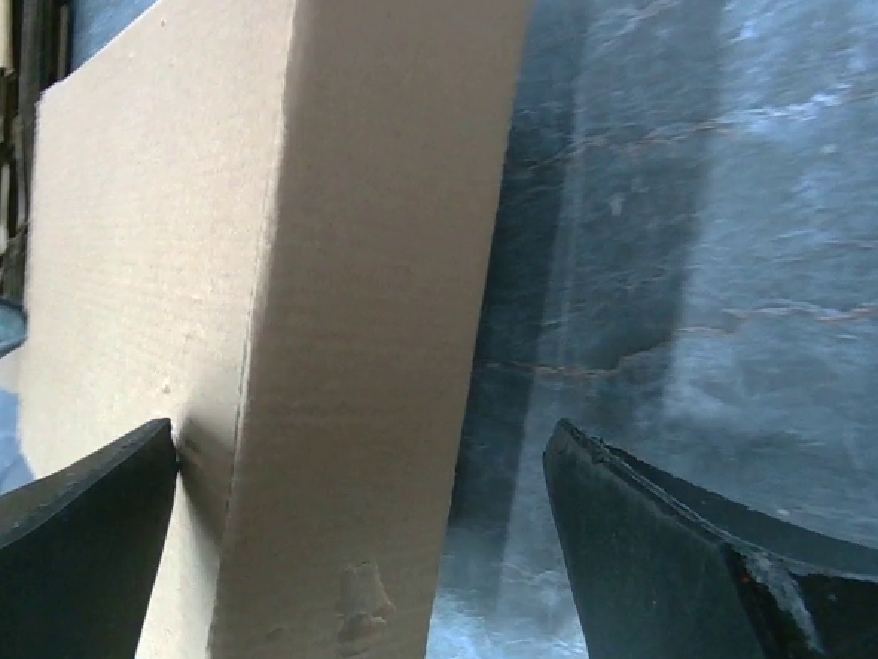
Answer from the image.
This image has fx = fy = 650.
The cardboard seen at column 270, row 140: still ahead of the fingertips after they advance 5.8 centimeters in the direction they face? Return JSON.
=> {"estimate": false}
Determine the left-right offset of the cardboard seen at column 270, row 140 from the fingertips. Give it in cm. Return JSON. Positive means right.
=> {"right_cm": -1.6}
